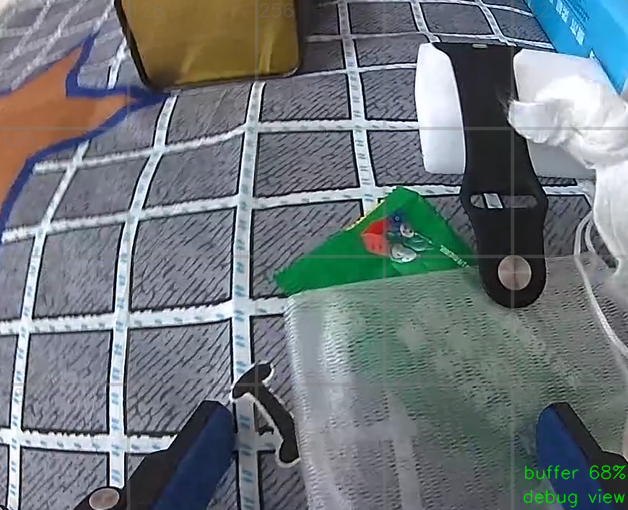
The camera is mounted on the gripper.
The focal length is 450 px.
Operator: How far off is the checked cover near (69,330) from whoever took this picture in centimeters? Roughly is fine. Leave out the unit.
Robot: 13
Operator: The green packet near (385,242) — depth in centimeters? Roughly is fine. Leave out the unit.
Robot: 14
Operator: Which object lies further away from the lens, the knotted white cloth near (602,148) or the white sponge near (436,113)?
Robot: white sponge
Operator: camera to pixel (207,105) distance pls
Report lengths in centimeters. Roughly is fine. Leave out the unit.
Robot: 19
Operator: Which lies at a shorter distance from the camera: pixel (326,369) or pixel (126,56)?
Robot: pixel (326,369)
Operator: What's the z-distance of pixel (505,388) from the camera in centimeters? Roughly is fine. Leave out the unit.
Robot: 11
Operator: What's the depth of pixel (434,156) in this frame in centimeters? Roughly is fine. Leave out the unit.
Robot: 15
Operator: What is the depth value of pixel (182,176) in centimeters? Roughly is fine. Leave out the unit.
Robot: 16
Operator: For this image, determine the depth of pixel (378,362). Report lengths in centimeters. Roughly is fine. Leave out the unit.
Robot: 12
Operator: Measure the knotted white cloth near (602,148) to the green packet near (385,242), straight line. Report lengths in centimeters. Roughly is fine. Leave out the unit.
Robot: 8
